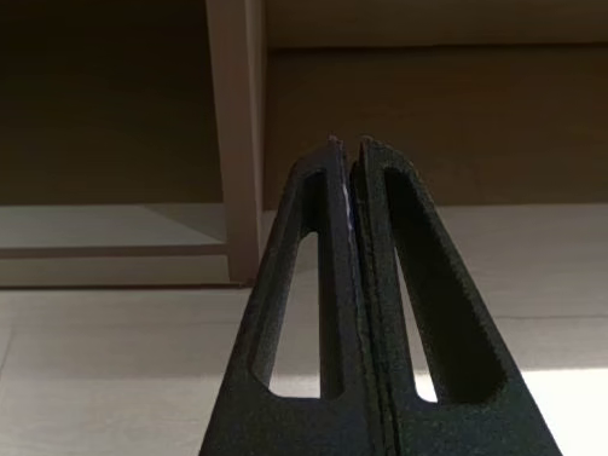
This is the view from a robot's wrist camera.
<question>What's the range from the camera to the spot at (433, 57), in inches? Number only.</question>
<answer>51.3</answer>
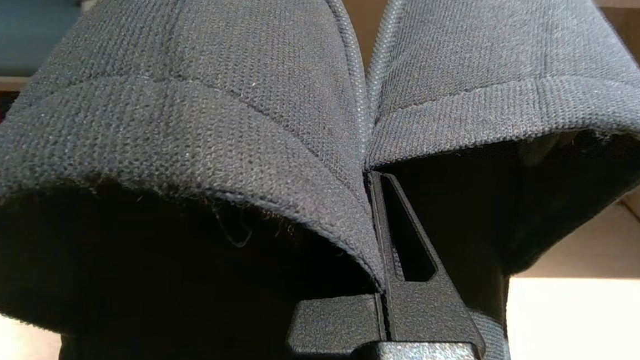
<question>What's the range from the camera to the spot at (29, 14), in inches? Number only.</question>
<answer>27.7</answer>
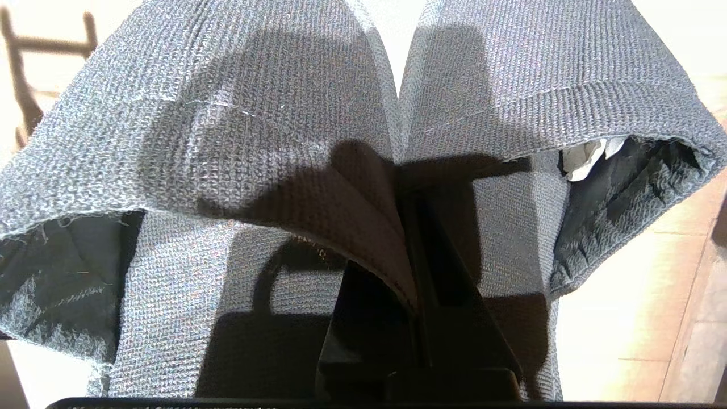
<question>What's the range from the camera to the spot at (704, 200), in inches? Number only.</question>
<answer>16.6</answer>
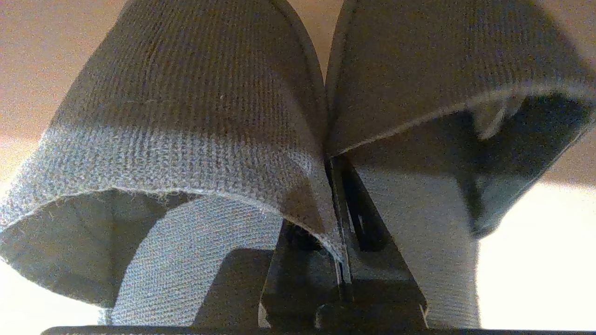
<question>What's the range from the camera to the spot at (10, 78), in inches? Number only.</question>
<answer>7.6</answer>
